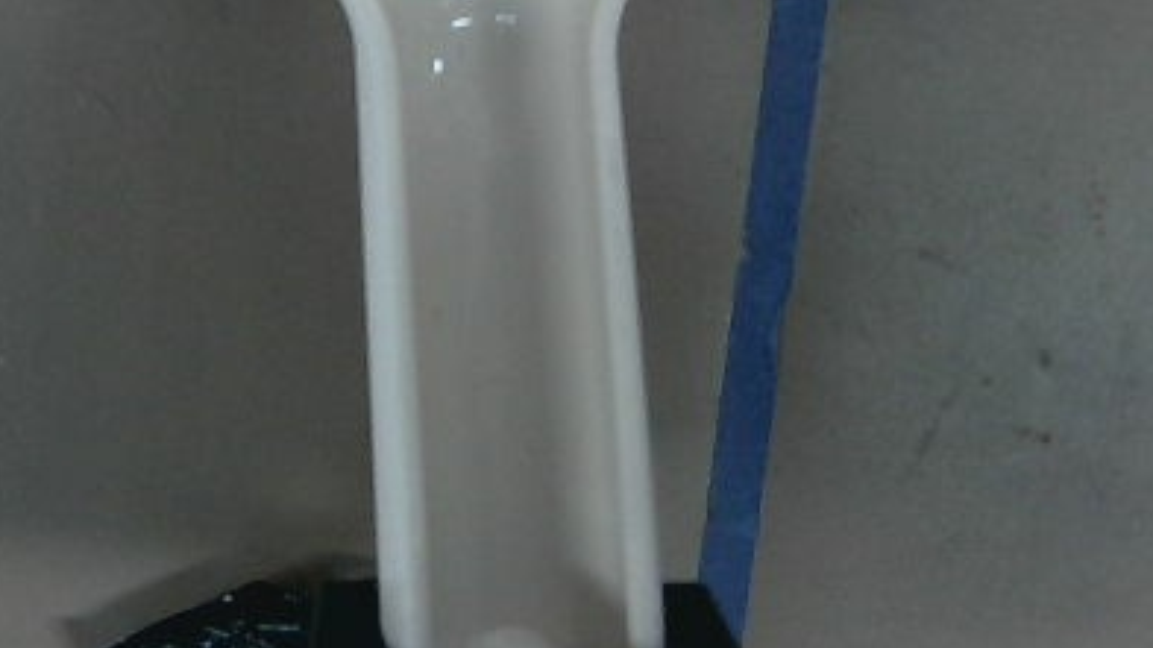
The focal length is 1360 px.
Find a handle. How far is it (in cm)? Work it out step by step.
Pixel: (514, 508)
Edges: (373, 420), (643, 411)
Span in pixels = √((643 - 373)² + (420 - 411)²) = 270 px
Physical span ≈ 2.8 cm
Depth = focal length · physical span / span in pixels = 1360 · 2.8 / 270 = 14.1 cm
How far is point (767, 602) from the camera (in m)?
0.25
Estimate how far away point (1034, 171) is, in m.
0.24
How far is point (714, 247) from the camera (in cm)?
24.4
